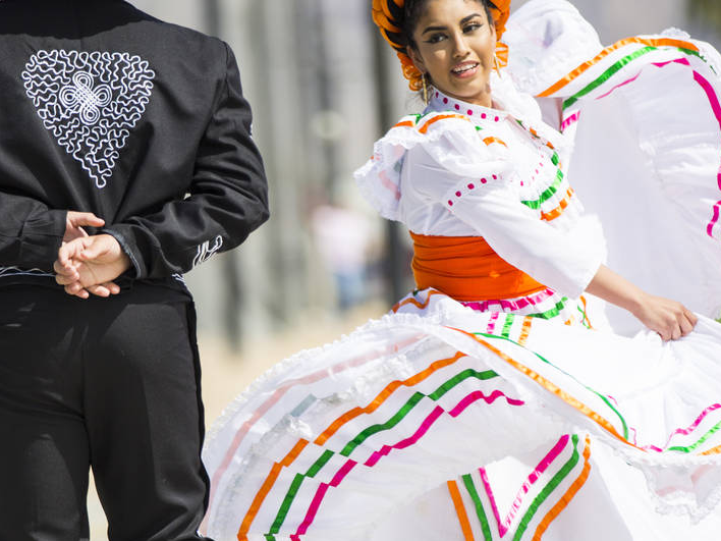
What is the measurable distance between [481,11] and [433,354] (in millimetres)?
935

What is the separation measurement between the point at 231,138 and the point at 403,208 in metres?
0.89

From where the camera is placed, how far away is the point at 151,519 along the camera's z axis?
559 cm

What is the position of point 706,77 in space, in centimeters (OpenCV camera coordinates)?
(86, -48, 706)

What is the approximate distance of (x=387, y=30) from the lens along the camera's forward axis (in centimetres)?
674

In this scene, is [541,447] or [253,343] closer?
[541,447]

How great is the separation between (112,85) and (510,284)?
1341mm

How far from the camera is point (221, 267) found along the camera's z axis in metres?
39.0

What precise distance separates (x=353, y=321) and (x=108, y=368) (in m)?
37.2

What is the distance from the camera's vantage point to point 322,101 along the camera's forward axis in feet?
207

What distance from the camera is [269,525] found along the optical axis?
6440mm

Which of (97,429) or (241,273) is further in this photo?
(241,273)

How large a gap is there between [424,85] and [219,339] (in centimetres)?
3338

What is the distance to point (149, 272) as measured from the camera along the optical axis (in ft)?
18.2

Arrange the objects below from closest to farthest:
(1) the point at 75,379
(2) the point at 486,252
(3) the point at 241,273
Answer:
(1) the point at 75,379
(2) the point at 486,252
(3) the point at 241,273

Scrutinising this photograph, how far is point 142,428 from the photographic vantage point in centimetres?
554

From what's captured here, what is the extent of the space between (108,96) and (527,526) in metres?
1.64

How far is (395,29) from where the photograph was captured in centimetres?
672

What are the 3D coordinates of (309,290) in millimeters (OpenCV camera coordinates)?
(-891, 353, 49483)

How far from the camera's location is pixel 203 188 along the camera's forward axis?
570 cm

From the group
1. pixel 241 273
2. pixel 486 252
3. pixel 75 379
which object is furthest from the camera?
pixel 241 273

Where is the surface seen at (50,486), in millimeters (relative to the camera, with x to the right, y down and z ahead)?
(-596, 415, 5495)

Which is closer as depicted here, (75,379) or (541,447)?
(75,379)
